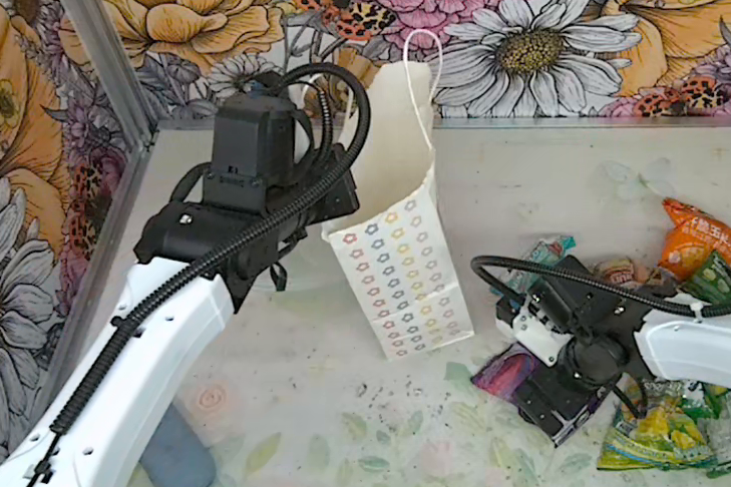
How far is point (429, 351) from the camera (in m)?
0.950
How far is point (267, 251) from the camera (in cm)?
58.1
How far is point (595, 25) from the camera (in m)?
1.132
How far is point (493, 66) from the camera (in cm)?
119.5
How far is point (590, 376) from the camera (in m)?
0.798
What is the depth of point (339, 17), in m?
1.120
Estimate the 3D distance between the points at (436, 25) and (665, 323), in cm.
64.3
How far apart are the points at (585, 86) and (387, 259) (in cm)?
57.0
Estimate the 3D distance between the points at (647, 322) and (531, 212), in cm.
48.1
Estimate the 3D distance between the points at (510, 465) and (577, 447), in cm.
8.1
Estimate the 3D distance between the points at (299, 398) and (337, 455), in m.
0.092
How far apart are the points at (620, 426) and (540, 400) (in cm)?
11.9
